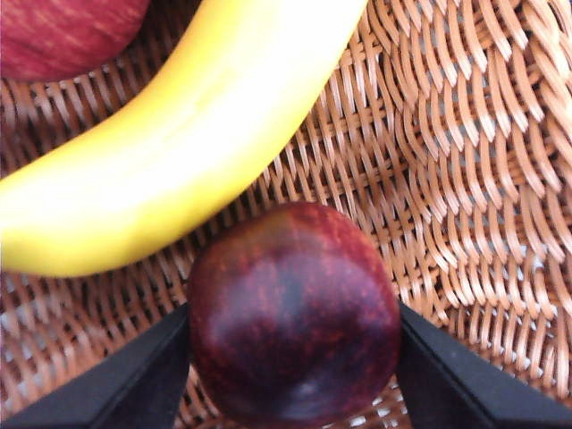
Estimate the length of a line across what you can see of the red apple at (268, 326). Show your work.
True span ~ 5.2 cm
Opposite edges: (193, 352), (389, 285)
Apparent span = sqrt((389 - 193)**2 + (352 - 285)**2) = 207 px
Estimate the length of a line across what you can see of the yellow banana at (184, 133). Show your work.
True span ~ 4.2 cm
Opposite edges: (144, 88), (238, 194)
Apparent span = sqrt((238 - 144)**2 + (194 - 88)**2) = 142 px
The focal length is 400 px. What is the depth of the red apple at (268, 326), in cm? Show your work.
Distance from the camera = focal length * true span / apparent span = 400 * 5.2 / 207 = 10.0 cm
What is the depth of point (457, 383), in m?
0.08
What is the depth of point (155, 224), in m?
0.11
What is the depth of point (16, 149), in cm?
13.8
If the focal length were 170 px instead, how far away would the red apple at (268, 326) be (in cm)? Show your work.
Distance from the camera = focal length * true span / apparent span = 170 * 5.2 / 207 = 4.3 cm
